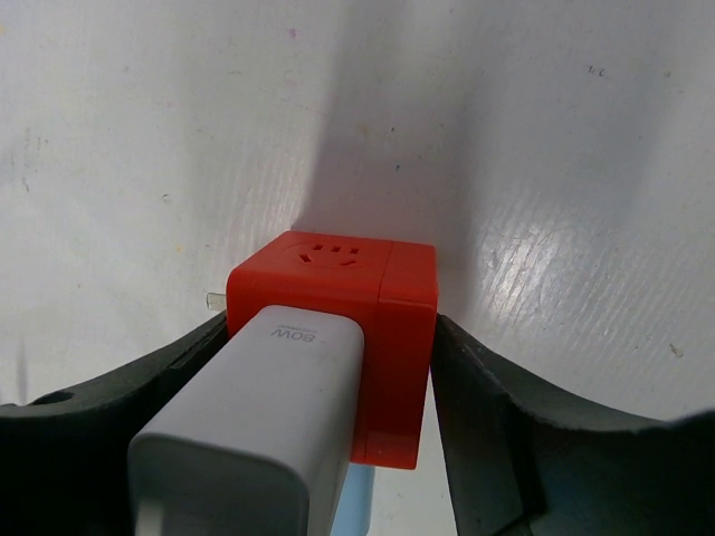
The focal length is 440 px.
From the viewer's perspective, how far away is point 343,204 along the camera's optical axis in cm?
16.9

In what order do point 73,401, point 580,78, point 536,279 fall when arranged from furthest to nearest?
point 536,279 → point 580,78 → point 73,401

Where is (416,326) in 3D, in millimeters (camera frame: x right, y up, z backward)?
(16, -15, -118)

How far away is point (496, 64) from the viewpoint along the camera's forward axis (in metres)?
0.15

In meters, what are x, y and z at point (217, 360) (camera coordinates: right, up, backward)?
(-0.029, -0.019, -0.093)

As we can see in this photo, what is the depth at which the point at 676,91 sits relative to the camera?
14.1 centimetres

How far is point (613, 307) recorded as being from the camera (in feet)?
0.54

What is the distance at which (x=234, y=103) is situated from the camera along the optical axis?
6.46 inches

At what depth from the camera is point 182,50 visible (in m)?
0.16

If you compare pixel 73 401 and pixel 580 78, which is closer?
pixel 73 401

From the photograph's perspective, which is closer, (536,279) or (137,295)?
(536,279)

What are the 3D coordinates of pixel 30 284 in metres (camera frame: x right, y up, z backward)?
(-0.153, -0.006, -0.204)

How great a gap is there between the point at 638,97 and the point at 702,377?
11.0 centimetres

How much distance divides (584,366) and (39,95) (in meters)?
0.25

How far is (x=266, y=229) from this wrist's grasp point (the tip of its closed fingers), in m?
0.05

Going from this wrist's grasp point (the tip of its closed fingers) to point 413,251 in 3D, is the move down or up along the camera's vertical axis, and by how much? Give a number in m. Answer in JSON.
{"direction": "up", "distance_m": 0.025}

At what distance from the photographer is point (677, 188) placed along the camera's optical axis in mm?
150

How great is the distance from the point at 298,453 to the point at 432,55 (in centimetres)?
13.5

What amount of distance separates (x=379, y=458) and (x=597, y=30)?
15.2 centimetres

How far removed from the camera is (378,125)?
0.16 m

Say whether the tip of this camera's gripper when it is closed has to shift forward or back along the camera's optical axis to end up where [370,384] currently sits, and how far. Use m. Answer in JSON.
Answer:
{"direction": "back", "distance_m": 0.025}

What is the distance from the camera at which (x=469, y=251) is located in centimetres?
16.8

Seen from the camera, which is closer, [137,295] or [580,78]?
[580,78]

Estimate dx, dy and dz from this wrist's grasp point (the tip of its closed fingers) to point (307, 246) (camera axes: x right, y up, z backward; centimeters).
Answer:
(-1.1, 2.6, -0.3)

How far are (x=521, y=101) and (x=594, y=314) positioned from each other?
8.5cm

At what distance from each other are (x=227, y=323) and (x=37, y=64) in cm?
13.8

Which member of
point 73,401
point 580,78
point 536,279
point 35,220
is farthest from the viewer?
point 35,220
